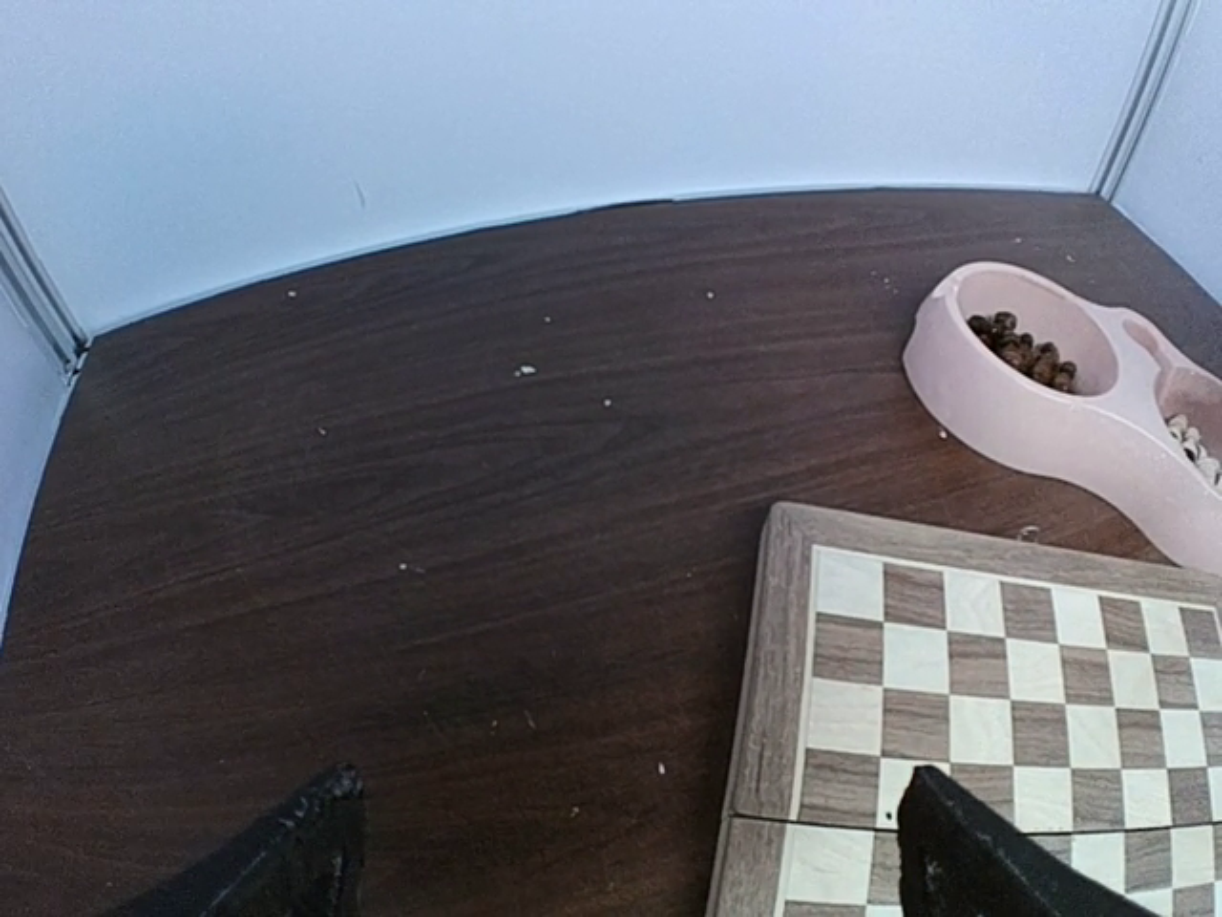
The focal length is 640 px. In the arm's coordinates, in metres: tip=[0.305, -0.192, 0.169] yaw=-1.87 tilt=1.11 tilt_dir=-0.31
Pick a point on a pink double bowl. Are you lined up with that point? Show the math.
Pink double bowl: pixel (1100, 438)
Spot straight below the gripper: (624, 874)
Error right in the image ≈ 0.275 m
Error up in the image ≈ 0.198 m
Image right, in the arm's axes = (cos(yaw), sin(yaw)) = (cos(-1.87), sin(-1.87)) = (-0.295, -0.956)
Image up, in the arm's axes = (-sin(yaw), cos(yaw)) = (0.956, -0.295)
Move = error right × image right + error up × image up = 0.275 × (-0.295, -0.956) + 0.198 × (0.956, -0.295) = (0.108, -0.321) m
Target = tip + move = (0.305, -0.192) + (0.108, -0.321) = (0.413, -0.513) m
Distance to move = √(0.108² + (-0.321)²) = 0.339 m
Lined up (within 0.02 m)? 0.339 ≥ 0.02, so no
